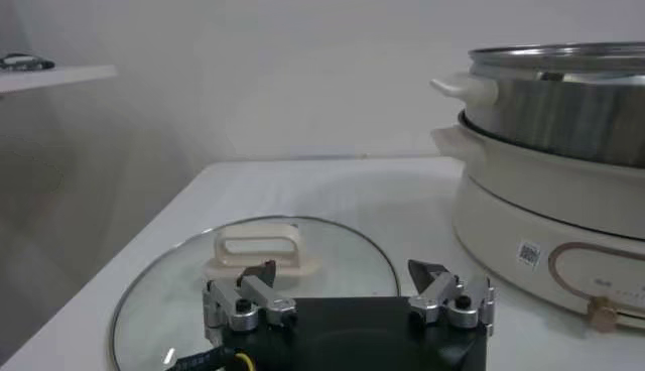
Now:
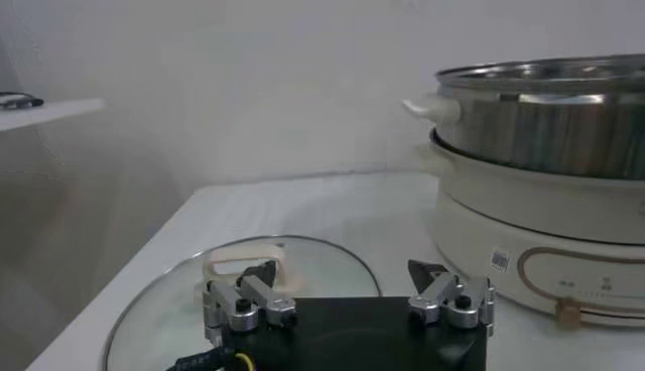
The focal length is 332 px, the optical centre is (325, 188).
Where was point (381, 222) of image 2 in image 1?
[397, 207]
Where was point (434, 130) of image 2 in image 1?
[463, 112]
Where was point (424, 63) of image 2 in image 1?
[451, 44]
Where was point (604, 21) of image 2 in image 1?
out of view
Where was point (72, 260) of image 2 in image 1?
[80, 230]
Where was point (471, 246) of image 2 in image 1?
[496, 237]
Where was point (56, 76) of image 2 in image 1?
[68, 40]
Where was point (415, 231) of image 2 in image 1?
[433, 219]
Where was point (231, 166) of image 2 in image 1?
[243, 143]
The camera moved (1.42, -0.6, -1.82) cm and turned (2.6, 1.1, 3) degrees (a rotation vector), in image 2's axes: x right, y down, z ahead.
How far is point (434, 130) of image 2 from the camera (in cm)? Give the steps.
In image 1: (463, 112)
Lens distortion: small
Without the rotation = (463, 112) rotated by (-2.6, -1.1, -3) degrees = (451, 121)
Parallax in x = 451 - 434 = 17 px
Pixels from centre = 451 - 325 = 126 px
Depth = (focal length × move right - pixels from centre × move ahead) / parallax = (332 × 1.42 - 126 × (-1.82)) / 17 = (471.44 - (-229.32)) / 17 = 700.76 / 17 = 41.2 cm
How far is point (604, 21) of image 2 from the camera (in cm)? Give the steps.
In image 1: out of view, so can't triangulate
Estimated depth ≈ 63.4 cm
